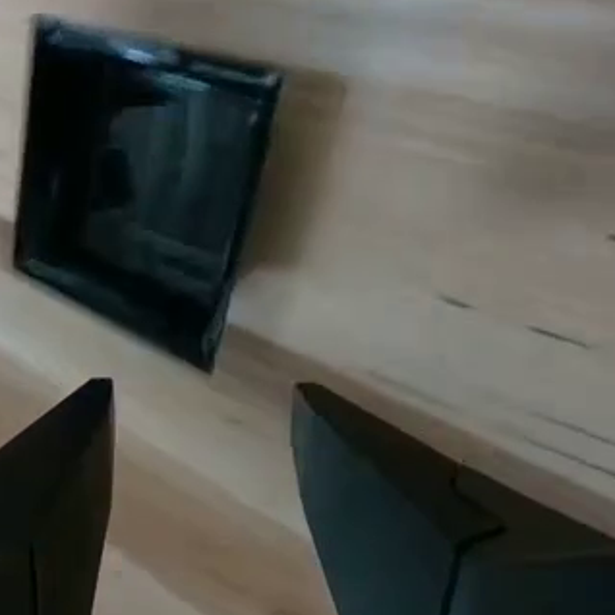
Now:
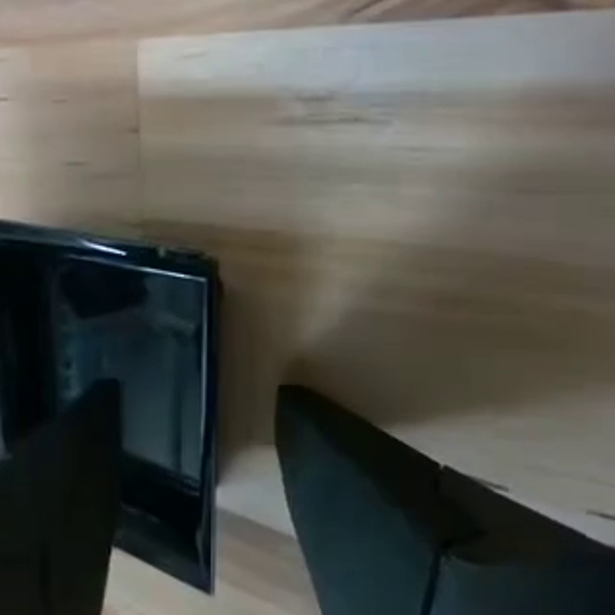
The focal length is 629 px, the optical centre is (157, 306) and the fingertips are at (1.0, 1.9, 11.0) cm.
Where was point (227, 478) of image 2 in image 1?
[239, 295]
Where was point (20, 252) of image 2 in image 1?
[87, 63]
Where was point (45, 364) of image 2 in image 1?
[88, 181]
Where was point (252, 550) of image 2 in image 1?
[248, 360]
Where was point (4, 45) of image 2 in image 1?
out of view
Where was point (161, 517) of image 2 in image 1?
[177, 321]
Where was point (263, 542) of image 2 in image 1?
[259, 354]
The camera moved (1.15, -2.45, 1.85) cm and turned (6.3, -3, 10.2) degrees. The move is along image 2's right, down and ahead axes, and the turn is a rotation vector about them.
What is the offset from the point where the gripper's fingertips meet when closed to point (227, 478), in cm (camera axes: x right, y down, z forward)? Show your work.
Match in image 1: (239, 295)
Lens distortion: small
Without the rotation = (239, 295) rotated by (-6.3, 3, -10.2) degrees = (276, 347)
Parallax in y = 347 - 478 = -131 px
Pixels from centre = 347 - 306 = 41 px
Depth = (focal length × move down - pixels from centre × move ahead) / parallax = (629 × (-2.45) - 41 × 1.85) / (-131) = (-1541.05 - 75.85) / (-131) = -1616.9 / (-131) = 12.3 cm
Right of the camera = (x - centre x) × depth / focal length = (227 - 157) × 12.3 / 629 = 1.4 cm
Down from the camera = (y - centre y) × depth / focal length = (478 - 306) × 12.3 / 629 = 3.4 cm
Offset = (right, down, depth) - fingertips = (1.4, 3.4, 12.3) - (1.0, 1.9, 11.0) = (0.4, 1.5, 1.3) cm
Between the fingers? no
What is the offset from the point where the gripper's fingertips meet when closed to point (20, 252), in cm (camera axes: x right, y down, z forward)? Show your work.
Match in image 1: (87, 63)
Lens distortion: small
Without the rotation = (87, 63) rotated by (-6.3, 3, -10.2) degrees = (88, 153)
Parallax in y = 153 - 252 = -99 px
Pixels from centre = 153 - 306 = -153 px
Depth = (focal length × move down - pixels from centre × move ahead) / parallax = (629 × (-2.45) - (-153) × 1.85) / (-99) = (-1541.05 - (-283.05)) / (-99) = -1258 / (-99) = 12.7 cm
Right of the camera = (x - centre x) × depth / focal length = (20 - 157) × 12.7 / 629 = -2.8 cm
Down from the camera = (y - centre y) × depth / focal length = (252 - 306) × 12.7 / 629 = -1.1 cm
Offset = (right, down, depth) - fingertips = (-2.8, -1.1, 12.7) - (1.0, 1.9, 11.0) = (-3.8, -3.0, 1.7) cm
Between the fingers? no
